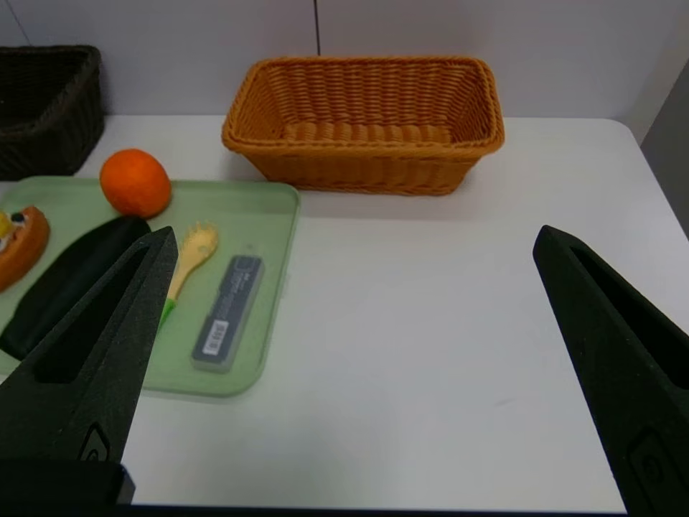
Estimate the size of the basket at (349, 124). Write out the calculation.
Physical size ≈ 28.5 cm
Edges: (224, 126), (502, 126)
Size in the image = 502 − 224 = 278 px
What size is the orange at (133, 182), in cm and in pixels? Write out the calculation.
Physical size ≈ 7.7 cm
Edges: (109, 158), (162, 211)
Size in the image = √((162 − 109)² + (211 − 158)²) = 75 px
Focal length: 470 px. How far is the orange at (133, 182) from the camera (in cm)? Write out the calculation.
Depth = focal length × physical size / size in the image = 470 × 7.7 / 75 = 48.3 cm
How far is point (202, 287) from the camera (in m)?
0.466
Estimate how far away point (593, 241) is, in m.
0.464
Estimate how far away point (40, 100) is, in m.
0.677
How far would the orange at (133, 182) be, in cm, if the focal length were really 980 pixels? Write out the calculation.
Depth = focal length × physical size / size in the image = 980 × 7.7 / 75 = 100.6 cm
